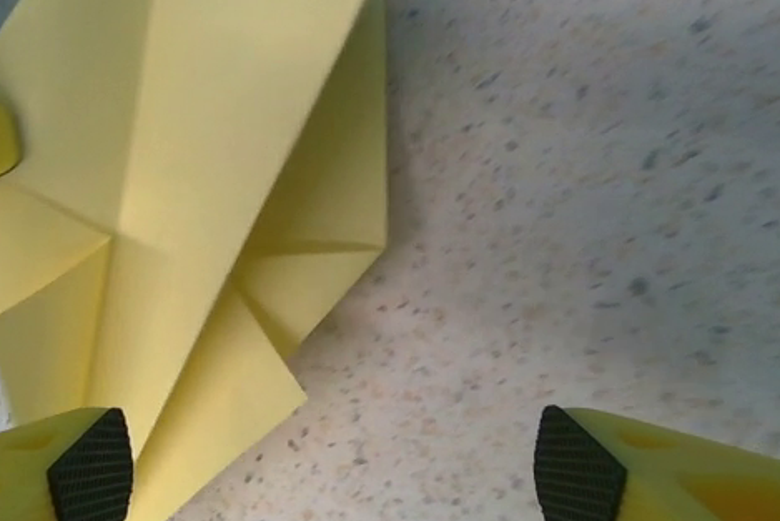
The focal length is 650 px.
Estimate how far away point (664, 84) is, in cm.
16.5
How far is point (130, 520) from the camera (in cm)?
17.2
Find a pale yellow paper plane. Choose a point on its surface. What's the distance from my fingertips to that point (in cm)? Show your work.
Where the fingertips would meet: pixel (333, 441), depth ≈ 9.3 cm
Pale yellow paper plane: pixel (185, 64), depth ≈ 16.1 cm
Ahead = object depth − fingertip depth = 16.1 − 9.3 = 6.8 cm
Right of the fingertips ≈ -3.6 cm
Down from the fingertips ≈ -6.8 cm
Distance = √(ahead² + right² + down²) = √(6.8² + (-3.6)² + (-6.8)²) = 10.3 cm
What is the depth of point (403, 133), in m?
0.19
